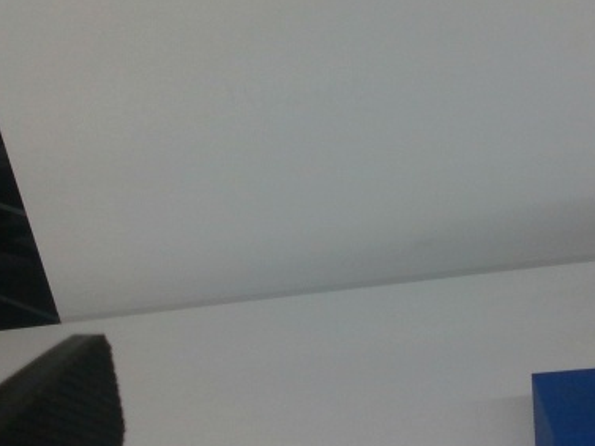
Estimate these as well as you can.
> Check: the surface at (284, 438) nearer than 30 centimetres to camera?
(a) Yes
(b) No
(b) No
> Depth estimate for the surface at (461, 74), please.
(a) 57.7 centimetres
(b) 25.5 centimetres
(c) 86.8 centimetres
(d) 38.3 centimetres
(a) 57.7 centimetres
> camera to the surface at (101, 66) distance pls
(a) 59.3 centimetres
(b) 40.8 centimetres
(a) 59.3 centimetres
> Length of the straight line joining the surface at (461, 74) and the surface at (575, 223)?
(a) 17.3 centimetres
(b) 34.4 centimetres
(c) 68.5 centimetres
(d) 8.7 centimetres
(a) 17.3 centimetres
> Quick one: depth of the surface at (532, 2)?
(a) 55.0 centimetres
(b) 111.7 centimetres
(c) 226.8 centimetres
(a) 55.0 centimetres
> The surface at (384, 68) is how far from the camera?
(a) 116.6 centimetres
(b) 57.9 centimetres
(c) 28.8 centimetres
(b) 57.9 centimetres
